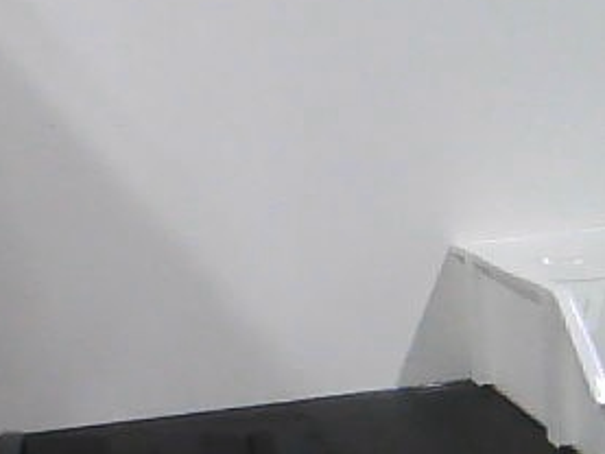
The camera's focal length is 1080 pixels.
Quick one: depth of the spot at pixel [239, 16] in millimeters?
822
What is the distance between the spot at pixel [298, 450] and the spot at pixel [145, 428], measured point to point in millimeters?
133
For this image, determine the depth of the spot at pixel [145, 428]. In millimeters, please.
824
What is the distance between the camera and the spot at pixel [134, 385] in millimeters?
841
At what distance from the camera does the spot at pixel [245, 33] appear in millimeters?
825
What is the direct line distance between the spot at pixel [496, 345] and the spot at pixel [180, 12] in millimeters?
345
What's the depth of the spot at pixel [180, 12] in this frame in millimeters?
812
